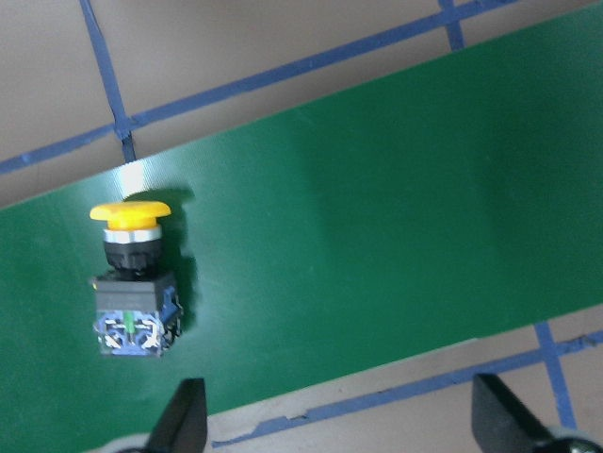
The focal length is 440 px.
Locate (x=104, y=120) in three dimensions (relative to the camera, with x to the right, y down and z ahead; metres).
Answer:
(-0.146, -0.078, 0.321)

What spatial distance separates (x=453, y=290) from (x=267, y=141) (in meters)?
0.131

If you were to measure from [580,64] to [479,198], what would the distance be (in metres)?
0.088

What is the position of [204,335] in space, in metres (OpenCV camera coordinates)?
(-0.056, 0.062, 0.251)

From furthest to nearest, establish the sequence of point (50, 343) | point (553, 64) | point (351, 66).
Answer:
point (351, 66)
point (50, 343)
point (553, 64)

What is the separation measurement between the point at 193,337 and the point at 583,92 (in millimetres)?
252

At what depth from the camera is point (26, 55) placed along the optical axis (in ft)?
1.061

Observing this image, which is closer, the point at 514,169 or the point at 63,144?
the point at 514,169

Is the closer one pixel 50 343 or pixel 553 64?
pixel 553 64

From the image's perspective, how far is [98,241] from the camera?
0.833ft

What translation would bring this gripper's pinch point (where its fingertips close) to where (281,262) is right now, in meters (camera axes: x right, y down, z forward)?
(-0.024, -0.037, 0.086)

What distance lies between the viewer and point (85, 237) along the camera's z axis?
0.833 feet

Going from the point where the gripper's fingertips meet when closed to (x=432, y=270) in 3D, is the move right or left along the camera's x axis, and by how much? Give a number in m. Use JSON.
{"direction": "right", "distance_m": 0.059}

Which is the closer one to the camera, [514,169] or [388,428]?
[514,169]

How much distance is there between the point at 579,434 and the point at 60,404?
34.4cm

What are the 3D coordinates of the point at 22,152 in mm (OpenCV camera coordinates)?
(-211, -56, 327)

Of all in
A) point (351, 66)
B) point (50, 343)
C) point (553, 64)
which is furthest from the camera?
point (351, 66)

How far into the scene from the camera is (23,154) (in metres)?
0.327

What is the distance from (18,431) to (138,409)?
0.252 feet

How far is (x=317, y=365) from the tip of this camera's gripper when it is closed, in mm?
87

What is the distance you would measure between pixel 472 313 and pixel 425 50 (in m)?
0.181

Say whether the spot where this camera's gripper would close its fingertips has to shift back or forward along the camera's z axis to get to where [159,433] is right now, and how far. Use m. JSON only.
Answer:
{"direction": "back", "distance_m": 0.048}

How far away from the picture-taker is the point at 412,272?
24.1 centimetres

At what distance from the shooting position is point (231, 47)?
312 millimetres

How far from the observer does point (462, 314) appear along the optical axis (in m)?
0.238

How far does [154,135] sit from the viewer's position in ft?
1.047

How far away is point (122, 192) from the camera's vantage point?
252mm
